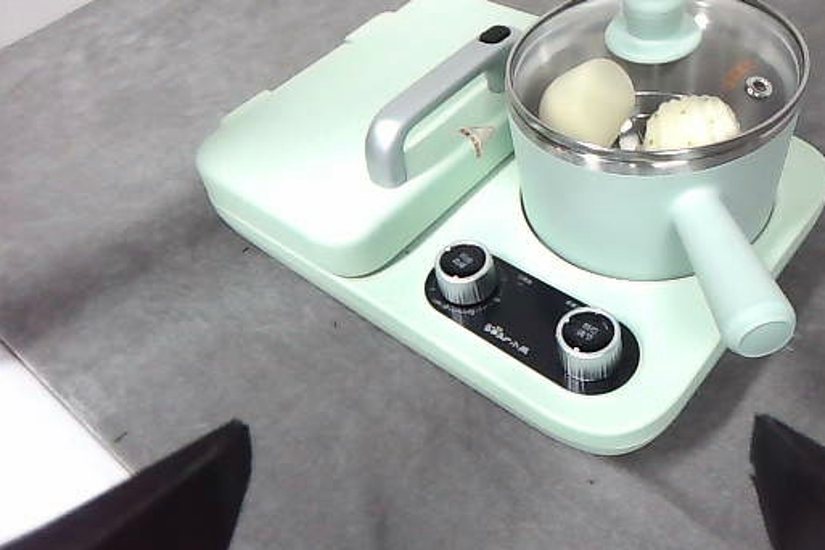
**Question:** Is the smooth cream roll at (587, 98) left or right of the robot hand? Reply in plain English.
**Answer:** Right for the smooth cream roll at (587, 98).

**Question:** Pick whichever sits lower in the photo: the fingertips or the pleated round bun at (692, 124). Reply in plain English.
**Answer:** In the photo, the fingertips appear lower than the pleated round bun at (692, 124).

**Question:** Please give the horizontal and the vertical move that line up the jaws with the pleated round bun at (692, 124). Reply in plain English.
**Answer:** Translate 10.2 centimeters right and 0.3 centimeters up.

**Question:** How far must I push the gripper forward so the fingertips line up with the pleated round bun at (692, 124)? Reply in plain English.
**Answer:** 28.3 centimeters more.

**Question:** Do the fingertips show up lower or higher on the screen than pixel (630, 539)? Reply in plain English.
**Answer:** In the image, the fingertips appear higher than pixel (630, 539).

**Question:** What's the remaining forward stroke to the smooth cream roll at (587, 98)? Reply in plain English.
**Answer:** 32.0 centimeters forward.

